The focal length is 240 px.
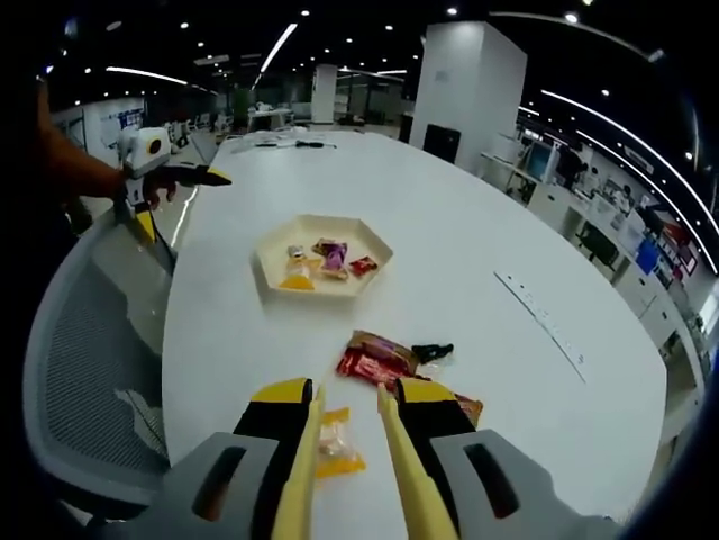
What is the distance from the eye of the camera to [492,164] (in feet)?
7.804

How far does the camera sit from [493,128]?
2.163 meters

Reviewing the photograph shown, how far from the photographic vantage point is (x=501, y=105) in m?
1.959

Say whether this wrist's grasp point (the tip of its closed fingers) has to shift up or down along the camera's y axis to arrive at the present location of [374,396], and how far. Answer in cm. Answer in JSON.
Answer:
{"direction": "down", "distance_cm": 7.4}

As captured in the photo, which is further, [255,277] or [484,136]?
[484,136]

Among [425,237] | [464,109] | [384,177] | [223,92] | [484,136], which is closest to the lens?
[425,237]

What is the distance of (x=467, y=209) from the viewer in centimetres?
64.8

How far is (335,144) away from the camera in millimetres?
1141

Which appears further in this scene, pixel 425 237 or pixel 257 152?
pixel 257 152

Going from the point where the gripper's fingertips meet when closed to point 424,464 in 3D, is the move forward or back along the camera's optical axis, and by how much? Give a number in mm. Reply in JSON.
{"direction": "back", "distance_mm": 74}

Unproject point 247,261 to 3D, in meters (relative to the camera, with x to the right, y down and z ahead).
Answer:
(-0.181, -0.024, 0.372)

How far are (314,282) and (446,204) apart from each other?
50.8cm

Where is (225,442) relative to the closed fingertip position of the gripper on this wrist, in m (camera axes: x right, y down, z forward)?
(-0.049, -0.006, -0.079)

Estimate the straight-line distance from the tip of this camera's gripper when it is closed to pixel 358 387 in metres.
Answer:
0.129

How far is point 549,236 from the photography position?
0.633m

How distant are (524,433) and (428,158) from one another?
128.8cm

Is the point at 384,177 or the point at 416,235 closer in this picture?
the point at 416,235

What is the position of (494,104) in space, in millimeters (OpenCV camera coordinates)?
(1687, -2075, 1925)

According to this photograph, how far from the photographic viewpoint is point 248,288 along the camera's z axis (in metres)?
0.328

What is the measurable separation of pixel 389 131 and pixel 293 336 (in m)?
5.885

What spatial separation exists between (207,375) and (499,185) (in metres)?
3.474

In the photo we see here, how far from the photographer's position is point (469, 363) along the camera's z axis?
267mm

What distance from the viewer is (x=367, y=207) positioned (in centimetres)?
56.0

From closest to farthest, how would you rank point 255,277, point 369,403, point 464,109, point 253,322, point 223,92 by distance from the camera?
1. point 369,403
2. point 253,322
3. point 255,277
4. point 464,109
5. point 223,92

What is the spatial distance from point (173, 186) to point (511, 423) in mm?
613

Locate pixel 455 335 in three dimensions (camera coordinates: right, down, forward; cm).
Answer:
(13.9, 8.3, 30.1)

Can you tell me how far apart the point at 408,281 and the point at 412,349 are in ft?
0.420
